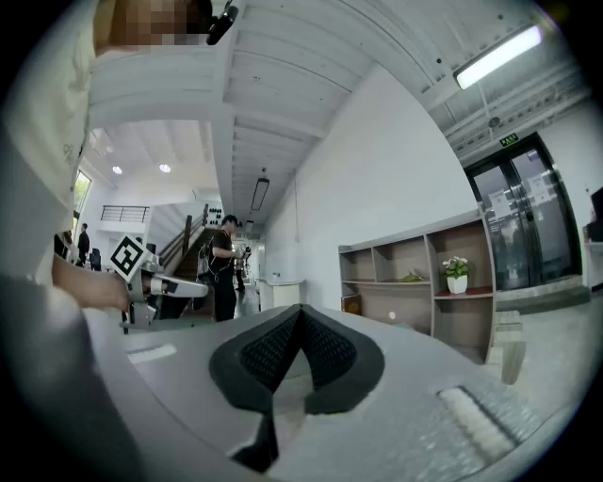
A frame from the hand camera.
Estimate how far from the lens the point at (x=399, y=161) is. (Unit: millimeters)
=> around 729 mm
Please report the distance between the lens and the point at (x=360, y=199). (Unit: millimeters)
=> around 1044 mm
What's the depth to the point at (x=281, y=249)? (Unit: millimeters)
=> around 2916 mm
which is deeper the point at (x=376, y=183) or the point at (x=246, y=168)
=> the point at (x=246, y=168)
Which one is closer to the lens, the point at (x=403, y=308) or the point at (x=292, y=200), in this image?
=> the point at (x=403, y=308)
